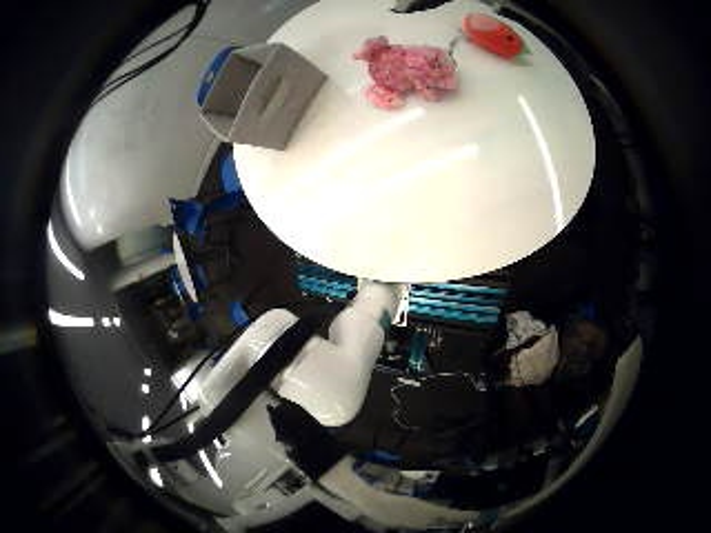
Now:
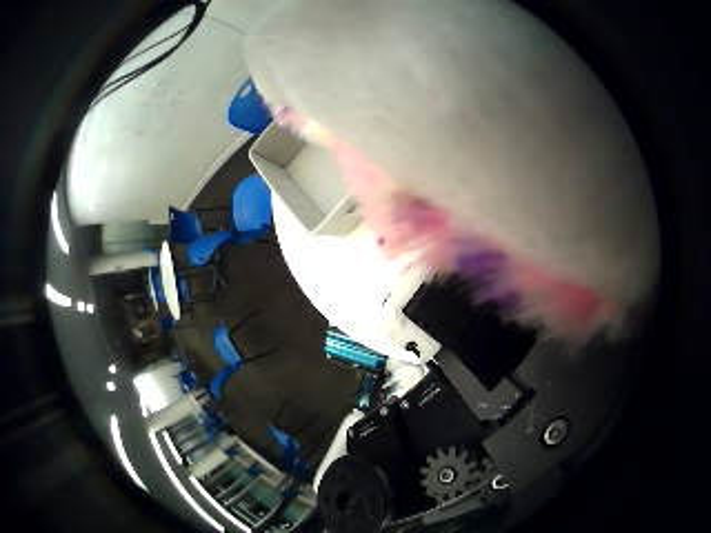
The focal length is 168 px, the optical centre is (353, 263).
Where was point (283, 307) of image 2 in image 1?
[289, 271]
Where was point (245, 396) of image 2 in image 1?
hidden
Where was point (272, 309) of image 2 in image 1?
[280, 275]
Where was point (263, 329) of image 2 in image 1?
[276, 297]
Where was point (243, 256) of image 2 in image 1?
[247, 229]
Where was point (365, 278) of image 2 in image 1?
[307, 183]
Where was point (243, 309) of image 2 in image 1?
[256, 281]
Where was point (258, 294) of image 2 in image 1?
[266, 262]
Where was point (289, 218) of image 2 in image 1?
[245, 156]
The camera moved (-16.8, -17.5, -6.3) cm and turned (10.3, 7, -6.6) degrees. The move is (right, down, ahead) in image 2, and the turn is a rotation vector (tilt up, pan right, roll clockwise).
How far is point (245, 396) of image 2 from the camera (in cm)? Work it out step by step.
In image 1: hidden, so can't triangulate
Estimated depth ~ 229.0 cm
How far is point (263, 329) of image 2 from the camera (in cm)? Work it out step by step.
In image 1: (276, 297)
Lens distortion: too large to triangulate
Estimated depth ~ 181.5 cm
